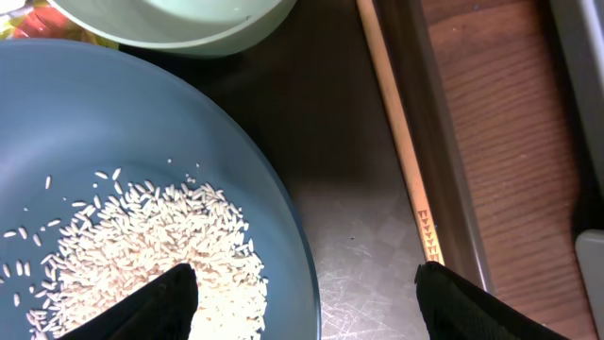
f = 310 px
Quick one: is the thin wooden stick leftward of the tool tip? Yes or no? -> no
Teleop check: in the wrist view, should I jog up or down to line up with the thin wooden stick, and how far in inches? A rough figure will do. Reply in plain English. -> The gripper's vertical error to the thin wooden stick, expressed in its own frame, is 2 inches up.
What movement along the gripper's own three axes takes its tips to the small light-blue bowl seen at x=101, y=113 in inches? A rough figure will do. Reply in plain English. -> I can touch the small light-blue bowl seen at x=101, y=113 with my fingertips by moving 4 inches left, 1 inch up and 3 inches forward.
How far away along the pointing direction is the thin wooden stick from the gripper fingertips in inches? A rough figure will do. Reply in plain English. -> Measured along the approach axis, the fingertips are short of the thin wooden stick by 3 inches.
